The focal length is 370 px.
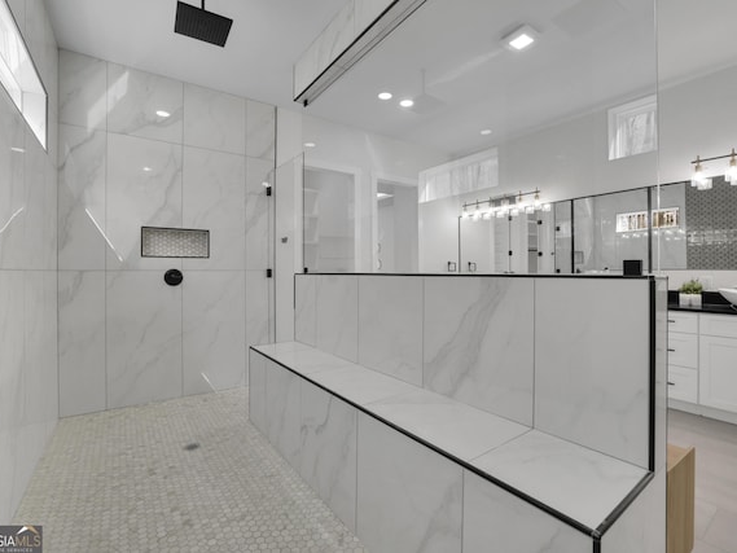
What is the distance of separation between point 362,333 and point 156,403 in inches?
86.2

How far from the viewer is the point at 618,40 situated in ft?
3.80

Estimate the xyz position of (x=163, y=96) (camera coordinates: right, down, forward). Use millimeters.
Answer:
(-1826, -1607, 3304)

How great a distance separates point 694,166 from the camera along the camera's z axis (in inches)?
124

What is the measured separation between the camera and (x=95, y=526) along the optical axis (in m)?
1.67

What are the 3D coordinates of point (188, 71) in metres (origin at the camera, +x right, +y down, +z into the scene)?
(-1.57, -1.79, 3.23)

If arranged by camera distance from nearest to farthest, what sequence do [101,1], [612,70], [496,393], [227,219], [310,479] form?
[612,70] → [496,393] → [310,479] → [101,1] → [227,219]

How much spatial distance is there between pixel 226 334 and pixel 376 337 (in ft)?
6.72

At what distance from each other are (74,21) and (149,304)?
84.4 inches

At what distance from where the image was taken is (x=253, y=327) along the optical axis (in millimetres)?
3770

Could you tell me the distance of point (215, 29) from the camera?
2240mm

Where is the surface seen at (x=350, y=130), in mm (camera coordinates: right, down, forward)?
(-121, -985, 2471)

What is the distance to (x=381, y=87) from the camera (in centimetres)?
224

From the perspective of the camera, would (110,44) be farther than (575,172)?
Yes

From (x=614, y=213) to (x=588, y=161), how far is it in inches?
7.8

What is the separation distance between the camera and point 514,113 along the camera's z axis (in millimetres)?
1446

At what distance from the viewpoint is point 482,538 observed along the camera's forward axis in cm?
106

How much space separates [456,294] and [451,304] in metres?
0.06

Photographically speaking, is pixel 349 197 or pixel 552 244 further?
pixel 349 197

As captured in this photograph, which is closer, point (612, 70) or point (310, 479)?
point (612, 70)

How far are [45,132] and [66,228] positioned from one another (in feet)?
2.47

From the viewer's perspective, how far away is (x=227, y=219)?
3.61 m

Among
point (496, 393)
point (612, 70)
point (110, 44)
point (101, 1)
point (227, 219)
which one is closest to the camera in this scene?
point (612, 70)
